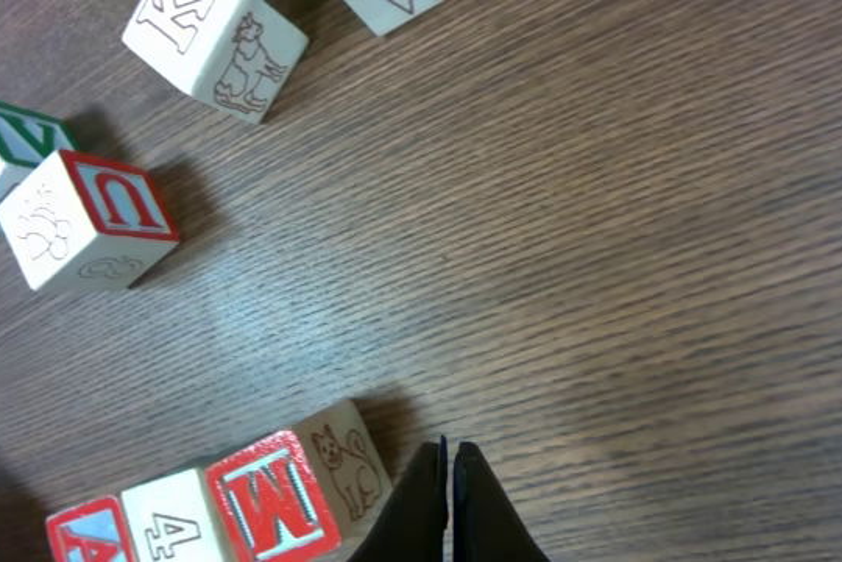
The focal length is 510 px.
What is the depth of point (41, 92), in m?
0.18
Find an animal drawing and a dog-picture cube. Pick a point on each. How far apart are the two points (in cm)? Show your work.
Animal drawing: pixel (348, 462), depth ≈ 13.1 cm
Dog-picture cube: pixel (223, 46), depth ≈ 12.6 cm
Gap in the image plane ≈ 11.0 cm
Depth gap = 13.1 - 12.6 = 0.5 cm
Distance = √(gap in the image plane² + depth gap²) = √(11.0² + 0.5²) = 11.0 cm
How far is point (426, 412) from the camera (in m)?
0.14
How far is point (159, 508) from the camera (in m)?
0.13
